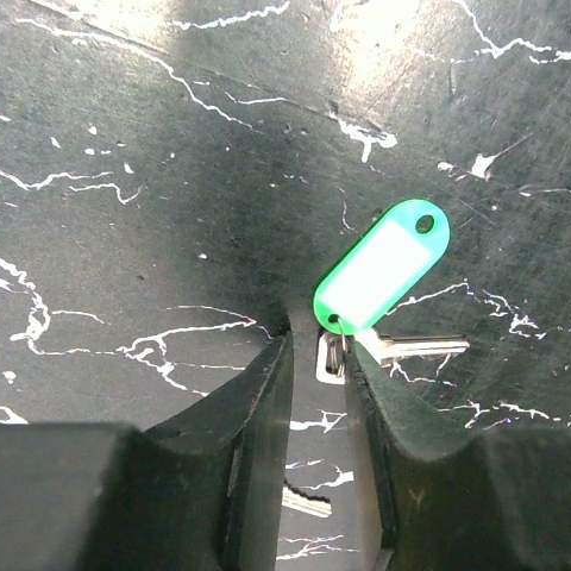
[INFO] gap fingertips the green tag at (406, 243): 4.4 centimetres
